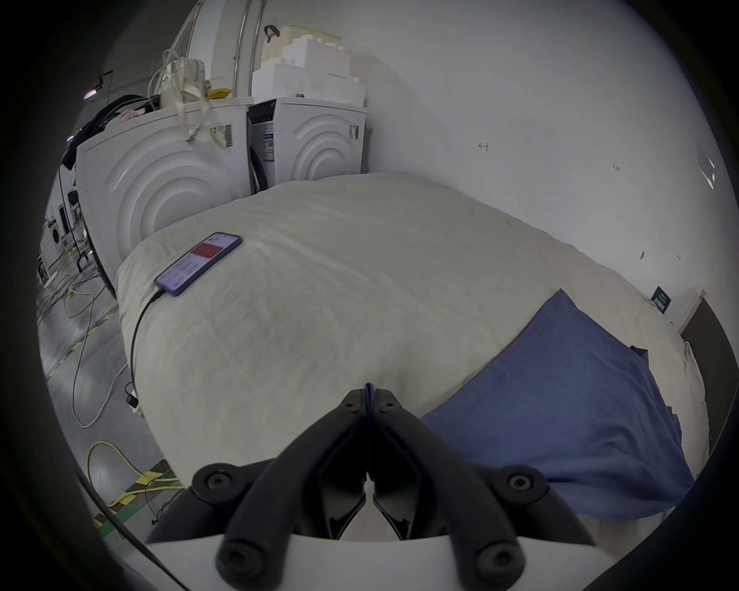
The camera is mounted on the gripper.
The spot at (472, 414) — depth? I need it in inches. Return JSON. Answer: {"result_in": 6.6}
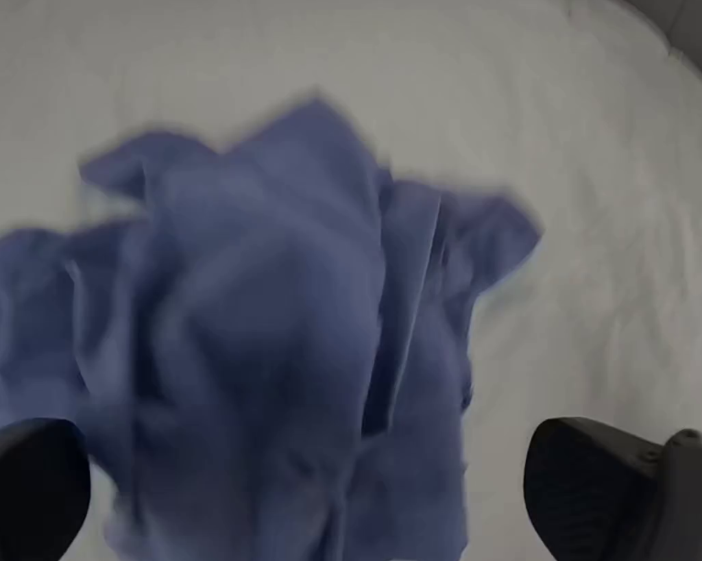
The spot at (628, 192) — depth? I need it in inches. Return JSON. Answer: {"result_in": 13.2}
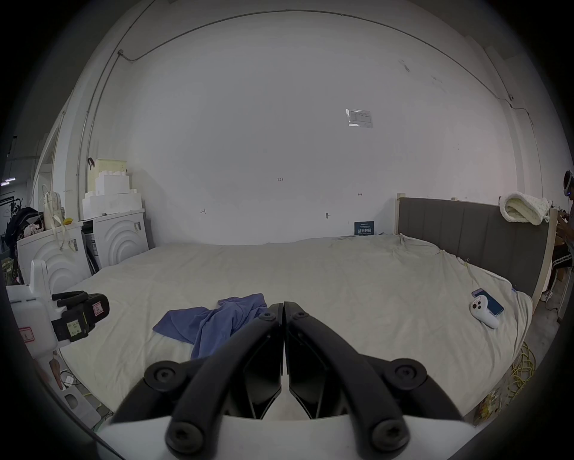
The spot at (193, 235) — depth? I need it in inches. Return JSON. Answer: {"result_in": 51.2}
